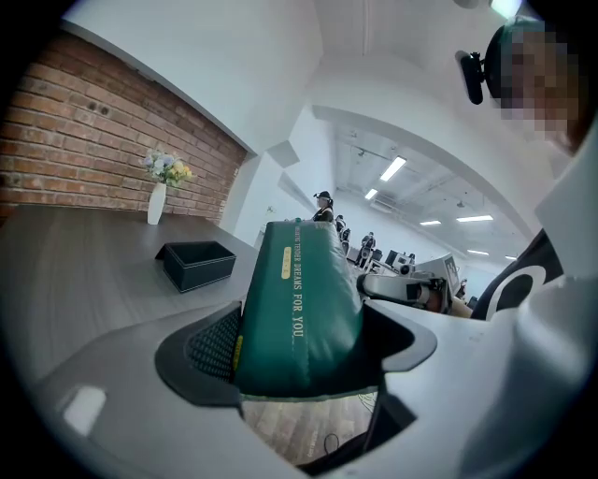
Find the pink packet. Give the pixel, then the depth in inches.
I can't see the pink packet here.
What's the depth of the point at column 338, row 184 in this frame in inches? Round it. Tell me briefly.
The estimated depth of the point at column 338, row 184 from the camera is 203 inches.
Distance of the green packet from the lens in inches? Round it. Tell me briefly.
The green packet appears at a camera distance of 3 inches.
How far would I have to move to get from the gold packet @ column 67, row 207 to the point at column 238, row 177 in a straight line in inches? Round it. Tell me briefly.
There isn't a gold packet in this view.
